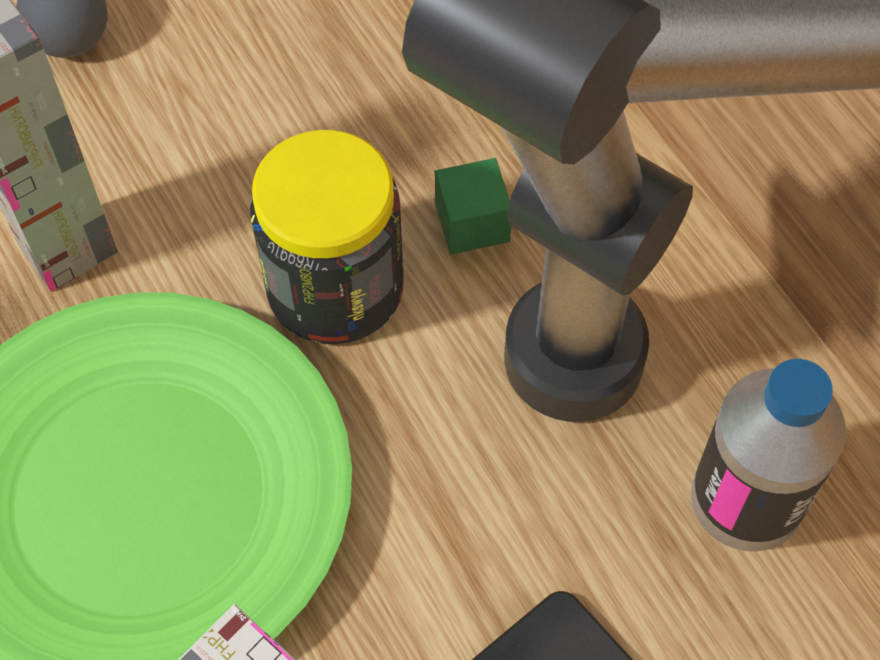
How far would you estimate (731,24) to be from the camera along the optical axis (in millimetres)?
545

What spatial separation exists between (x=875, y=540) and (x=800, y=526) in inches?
1.62

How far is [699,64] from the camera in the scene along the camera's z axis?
0.541 meters

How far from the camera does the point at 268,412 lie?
2.780 ft

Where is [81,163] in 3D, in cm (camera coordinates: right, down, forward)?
(-19.7, -9.1, 82.1)

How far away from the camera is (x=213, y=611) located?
793 mm

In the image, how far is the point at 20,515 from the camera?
0.824 metres

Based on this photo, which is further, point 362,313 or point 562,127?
point 362,313

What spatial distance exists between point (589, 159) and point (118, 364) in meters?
0.378

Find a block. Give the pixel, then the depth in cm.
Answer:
(472, 205), 87.9 cm

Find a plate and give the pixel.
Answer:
(160,478)

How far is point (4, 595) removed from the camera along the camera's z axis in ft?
2.609

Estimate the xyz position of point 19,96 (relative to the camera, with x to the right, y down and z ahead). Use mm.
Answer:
(-211, -117, 751)

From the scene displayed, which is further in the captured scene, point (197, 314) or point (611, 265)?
point (197, 314)

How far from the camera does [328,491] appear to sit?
2.676 ft

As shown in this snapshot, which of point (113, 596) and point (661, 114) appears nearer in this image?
point (113, 596)

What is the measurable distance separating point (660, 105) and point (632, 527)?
0.889 feet

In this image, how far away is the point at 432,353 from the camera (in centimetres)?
87.6

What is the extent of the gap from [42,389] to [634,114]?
40.3 cm
